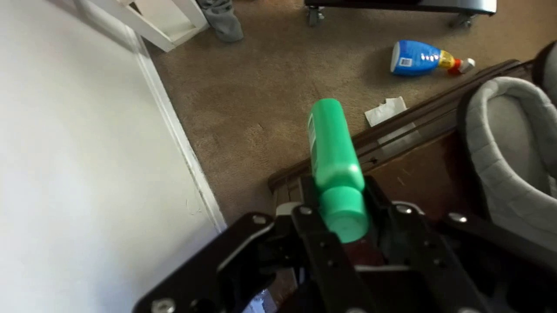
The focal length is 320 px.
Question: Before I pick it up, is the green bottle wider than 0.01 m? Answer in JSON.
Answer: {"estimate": true}

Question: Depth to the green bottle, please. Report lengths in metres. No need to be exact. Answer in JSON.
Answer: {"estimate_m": 0.16}

